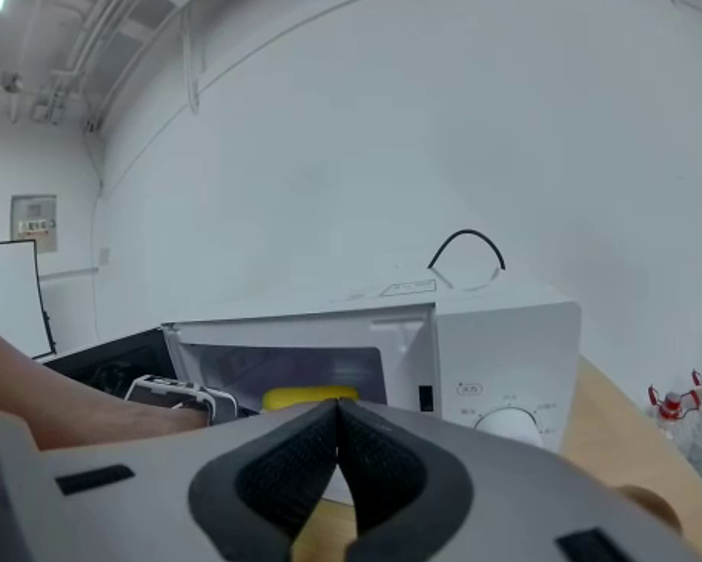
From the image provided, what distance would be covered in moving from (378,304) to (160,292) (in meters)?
1.48

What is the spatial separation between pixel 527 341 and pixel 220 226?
3.401 feet

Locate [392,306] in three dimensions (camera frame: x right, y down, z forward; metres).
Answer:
(0.028, 0.017, 0.153)

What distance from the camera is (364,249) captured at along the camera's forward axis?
69.0cm

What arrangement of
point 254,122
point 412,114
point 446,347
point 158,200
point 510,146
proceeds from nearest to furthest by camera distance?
point 446,347, point 510,146, point 412,114, point 254,122, point 158,200

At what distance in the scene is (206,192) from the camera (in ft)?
2.91

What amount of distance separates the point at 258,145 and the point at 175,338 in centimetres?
79.4

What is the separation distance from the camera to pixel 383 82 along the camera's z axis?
1.950ft

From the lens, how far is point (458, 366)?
0.11 m

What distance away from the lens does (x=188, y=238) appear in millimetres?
964

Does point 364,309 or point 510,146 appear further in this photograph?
point 510,146

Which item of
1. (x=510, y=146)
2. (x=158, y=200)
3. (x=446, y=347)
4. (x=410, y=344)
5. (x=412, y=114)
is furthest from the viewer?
(x=158, y=200)

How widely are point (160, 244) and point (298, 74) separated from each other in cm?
110.7

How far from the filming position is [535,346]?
98mm

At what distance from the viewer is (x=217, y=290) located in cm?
93.2

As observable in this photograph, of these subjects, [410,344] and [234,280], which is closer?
[410,344]

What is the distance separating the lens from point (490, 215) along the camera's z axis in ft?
1.84

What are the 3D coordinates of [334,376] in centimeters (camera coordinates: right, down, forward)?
(-3.4, 20.0, 46.2)

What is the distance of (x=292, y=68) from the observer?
683mm

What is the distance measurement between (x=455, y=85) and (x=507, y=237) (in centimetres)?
46.7

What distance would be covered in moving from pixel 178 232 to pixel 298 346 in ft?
3.88

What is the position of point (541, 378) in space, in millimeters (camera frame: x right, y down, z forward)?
(100, 51, 98)

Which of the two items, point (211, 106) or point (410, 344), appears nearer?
point (410, 344)
